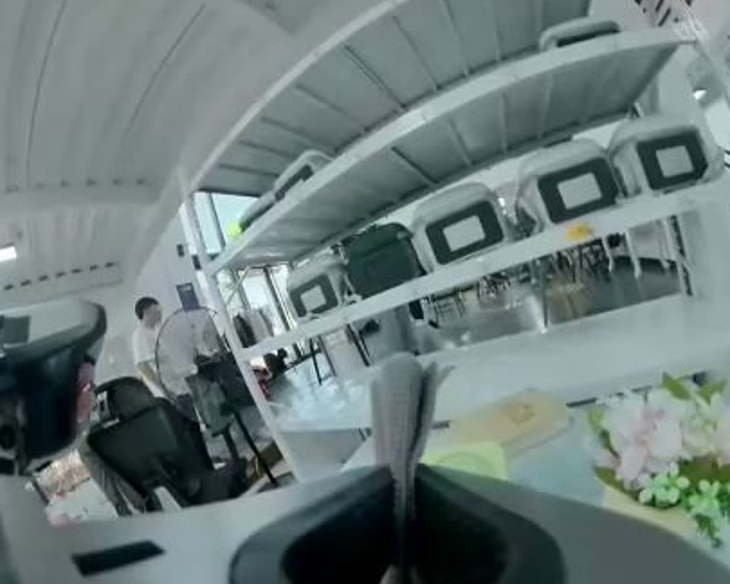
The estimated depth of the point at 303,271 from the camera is 1.16 m.
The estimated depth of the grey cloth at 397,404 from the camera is 0.10 m.
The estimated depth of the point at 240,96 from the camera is 1.72 m.
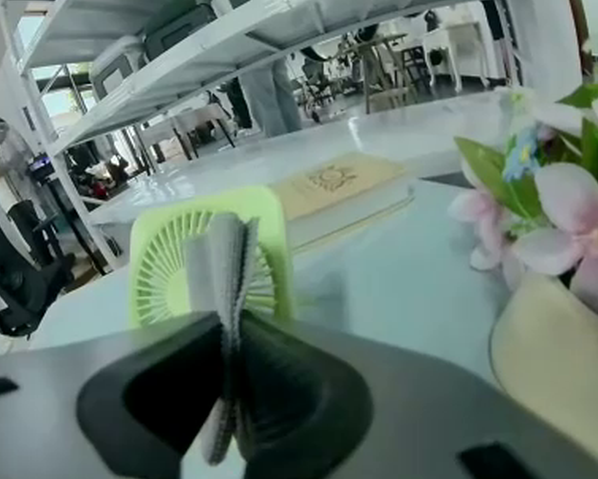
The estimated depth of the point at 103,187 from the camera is 3.20 m.
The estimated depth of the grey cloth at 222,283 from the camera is 0.10 m.
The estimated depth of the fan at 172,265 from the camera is 0.15 m.
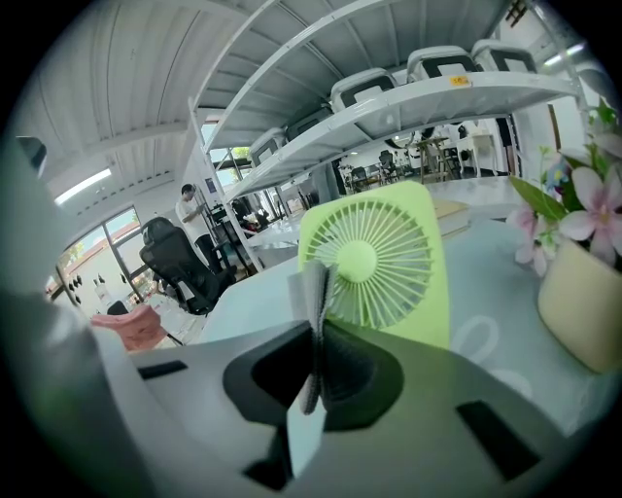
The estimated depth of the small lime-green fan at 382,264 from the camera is 0.11 m.
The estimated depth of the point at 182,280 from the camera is 0.87 m.
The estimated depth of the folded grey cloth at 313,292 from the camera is 0.10 m.
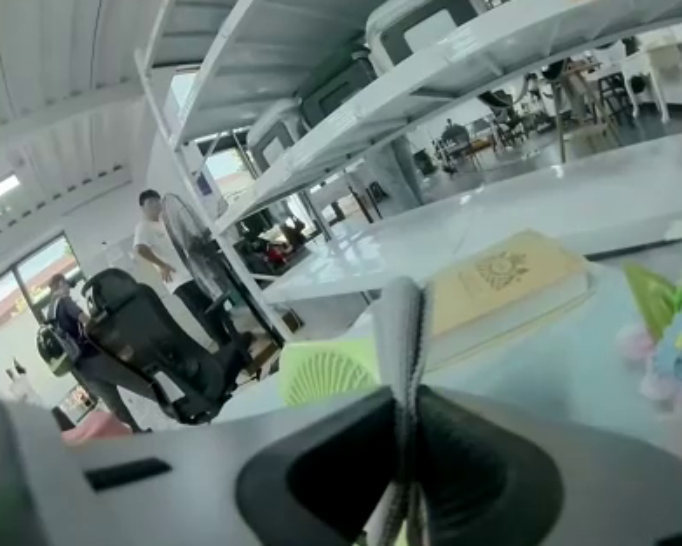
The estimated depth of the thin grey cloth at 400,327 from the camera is 0.10 m.
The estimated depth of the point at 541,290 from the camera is 0.22 m.
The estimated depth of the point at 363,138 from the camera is 0.93 m.
